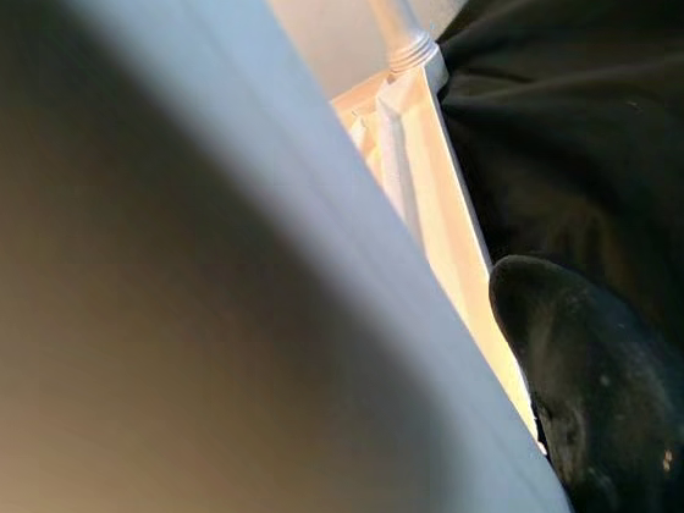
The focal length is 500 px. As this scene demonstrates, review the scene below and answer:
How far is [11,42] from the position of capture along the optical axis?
33 millimetres

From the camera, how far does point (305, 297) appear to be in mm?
55

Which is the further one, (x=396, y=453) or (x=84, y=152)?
(x=396, y=453)

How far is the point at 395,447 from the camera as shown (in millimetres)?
62

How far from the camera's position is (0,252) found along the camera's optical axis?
0.137 feet

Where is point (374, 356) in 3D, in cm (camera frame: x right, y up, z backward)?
(0.4, -1.2, -5.8)

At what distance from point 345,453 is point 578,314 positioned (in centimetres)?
4.0

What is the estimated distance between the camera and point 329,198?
0.187 ft

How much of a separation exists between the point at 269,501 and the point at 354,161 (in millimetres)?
46

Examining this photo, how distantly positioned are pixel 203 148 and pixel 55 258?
0.63 inches

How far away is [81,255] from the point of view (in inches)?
1.70

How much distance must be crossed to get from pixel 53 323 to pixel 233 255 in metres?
0.02

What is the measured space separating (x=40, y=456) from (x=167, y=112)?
4.6cm

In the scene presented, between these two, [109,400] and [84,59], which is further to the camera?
[109,400]

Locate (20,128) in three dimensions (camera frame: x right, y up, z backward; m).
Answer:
(-0.023, 0.009, -0.035)

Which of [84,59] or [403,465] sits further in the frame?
[403,465]

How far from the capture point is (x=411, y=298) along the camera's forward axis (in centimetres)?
6.2

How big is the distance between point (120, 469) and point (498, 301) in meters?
0.07

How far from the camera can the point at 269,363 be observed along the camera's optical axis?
0.183 ft

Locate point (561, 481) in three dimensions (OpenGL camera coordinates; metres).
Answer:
(0.032, -0.033, -0.072)

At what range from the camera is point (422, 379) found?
6.1 centimetres
